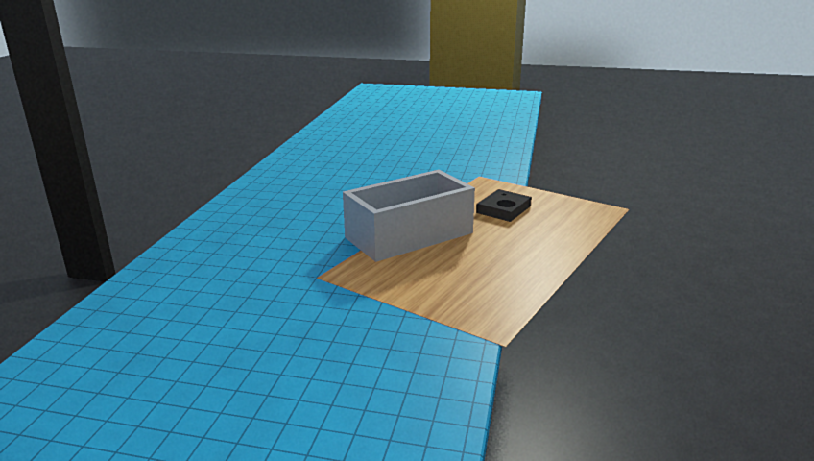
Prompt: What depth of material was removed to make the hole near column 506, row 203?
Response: around 0.4 in

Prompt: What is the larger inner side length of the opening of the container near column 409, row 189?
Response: around 5.7 in

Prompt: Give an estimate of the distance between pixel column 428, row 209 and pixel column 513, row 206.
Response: around 6.6 in

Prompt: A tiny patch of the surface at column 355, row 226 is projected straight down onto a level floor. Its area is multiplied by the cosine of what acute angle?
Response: around 90°

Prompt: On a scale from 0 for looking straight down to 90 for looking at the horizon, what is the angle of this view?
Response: around 64°

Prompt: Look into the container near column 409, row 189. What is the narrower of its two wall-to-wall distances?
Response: around 2.8 in

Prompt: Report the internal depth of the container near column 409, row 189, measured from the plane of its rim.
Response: around 2.4 in

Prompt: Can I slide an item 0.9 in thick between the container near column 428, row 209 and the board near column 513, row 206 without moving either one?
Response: yes

